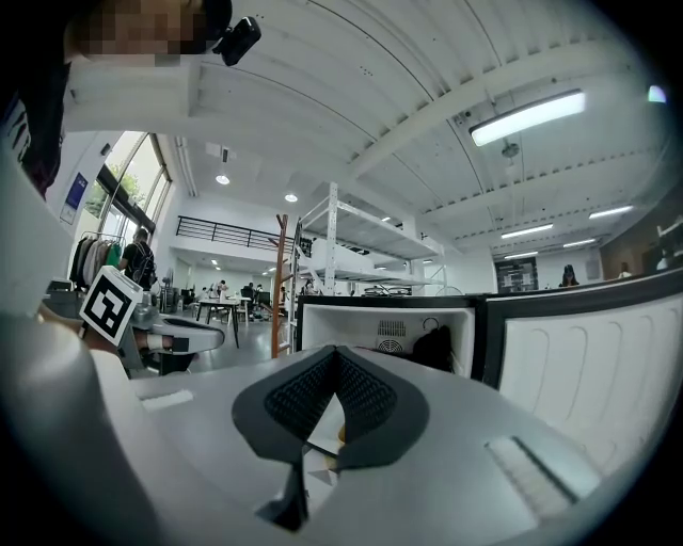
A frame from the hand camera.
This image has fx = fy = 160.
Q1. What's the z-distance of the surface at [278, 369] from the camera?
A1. 7.4 centimeters

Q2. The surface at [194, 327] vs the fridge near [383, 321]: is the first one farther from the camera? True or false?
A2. false

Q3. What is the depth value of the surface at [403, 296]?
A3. 30.2 centimeters

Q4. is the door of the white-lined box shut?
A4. no, it's swung wide open.

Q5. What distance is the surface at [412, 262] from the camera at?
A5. 253.0 centimeters

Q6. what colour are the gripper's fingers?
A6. the gripper's fingers are black.

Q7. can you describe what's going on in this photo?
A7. it's a fisheye view from a gripper in a big, bright indoor workspace with a high white ceiling. in front of the gripper there's an open fridge-like box with something dark inside, and a white metal shelf stands behind it. there are people and tables further back, and tall windows on the left.

